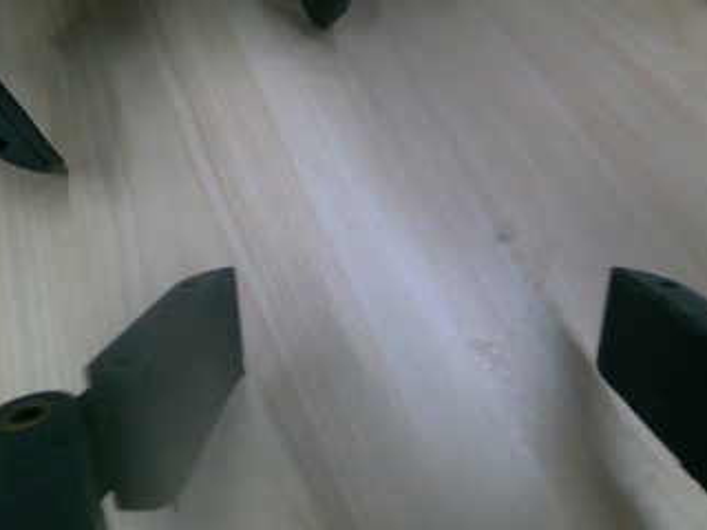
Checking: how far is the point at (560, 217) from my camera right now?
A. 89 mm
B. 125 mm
B
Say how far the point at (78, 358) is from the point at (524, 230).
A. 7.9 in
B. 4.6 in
B
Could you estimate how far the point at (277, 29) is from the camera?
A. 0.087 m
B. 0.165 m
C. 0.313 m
B
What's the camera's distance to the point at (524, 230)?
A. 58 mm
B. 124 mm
B
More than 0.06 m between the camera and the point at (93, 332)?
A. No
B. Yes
B
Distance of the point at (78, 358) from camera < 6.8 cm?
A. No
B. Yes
A
